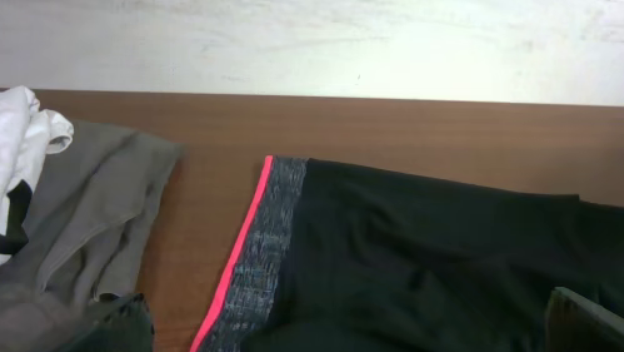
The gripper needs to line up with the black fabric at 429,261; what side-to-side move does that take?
6.7 cm to the right
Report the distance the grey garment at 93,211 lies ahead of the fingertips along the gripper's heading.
about 17.9 cm
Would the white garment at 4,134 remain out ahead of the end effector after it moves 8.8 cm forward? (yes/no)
yes
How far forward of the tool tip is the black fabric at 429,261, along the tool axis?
about 20.9 cm
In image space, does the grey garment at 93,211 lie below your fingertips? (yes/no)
no
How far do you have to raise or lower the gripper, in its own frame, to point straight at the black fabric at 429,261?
15.3 cm down
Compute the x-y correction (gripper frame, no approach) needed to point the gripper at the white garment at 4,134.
24.7 cm to the left / 3.2 cm down
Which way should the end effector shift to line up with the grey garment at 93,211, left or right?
left
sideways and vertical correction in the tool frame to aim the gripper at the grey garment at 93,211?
18.8 cm to the left / 8.5 cm down
